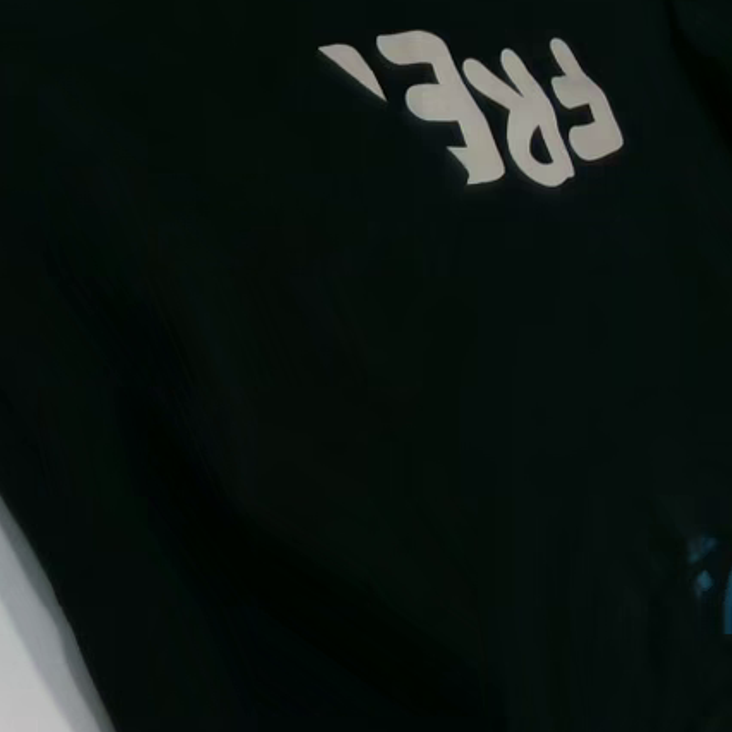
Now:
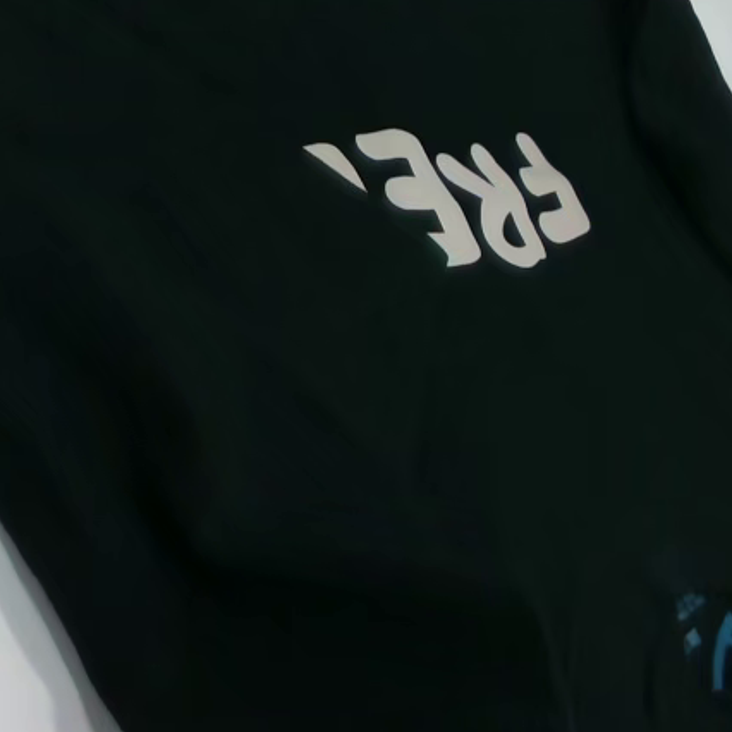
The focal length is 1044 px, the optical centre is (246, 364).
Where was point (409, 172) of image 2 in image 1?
[433, 79]
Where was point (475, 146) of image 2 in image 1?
[505, 52]
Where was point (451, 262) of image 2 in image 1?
[471, 179]
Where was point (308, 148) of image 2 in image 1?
[324, 50]
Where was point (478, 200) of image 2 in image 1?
[505, 111]
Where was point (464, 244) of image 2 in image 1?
[488, 160]
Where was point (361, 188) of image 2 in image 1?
[380, 96]
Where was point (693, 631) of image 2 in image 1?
[704, 573]
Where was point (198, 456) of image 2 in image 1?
[189, 387]
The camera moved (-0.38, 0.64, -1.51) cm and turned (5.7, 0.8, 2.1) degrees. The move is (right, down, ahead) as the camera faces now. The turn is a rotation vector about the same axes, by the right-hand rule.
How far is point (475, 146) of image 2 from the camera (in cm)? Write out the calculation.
Match in image 1: (505, 52)
Lens distortion: small
Corrected for the turn = (505, 52) rotated by (-5.7, -0.8, -2.1) degrees = (474, 154)
Parallax in y = 154 - 146 = 8 px, too small to triangulate
Estimated depth ≈ 37.8 cm
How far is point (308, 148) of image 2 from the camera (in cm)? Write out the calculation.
Match in image 1: (324, 50)
Lens distortion: small
Corrected for the turn = (324, 50) rotated by (-5.7, -0.8, -2.1) degrees = (298, 158)
Parallax in x = 298 - 308 = -10 px
Pixels from centre = 298 - 246 = 52 px
Depth = (focal length * move right - pixels from centre * move ahead) / parallax = (1044 * (-0.38) - 52 * (-1.51)) / (-10) = (-396.72 - (-78.52)) / (-10) = -318.2 / (-10) = 31.8 cm
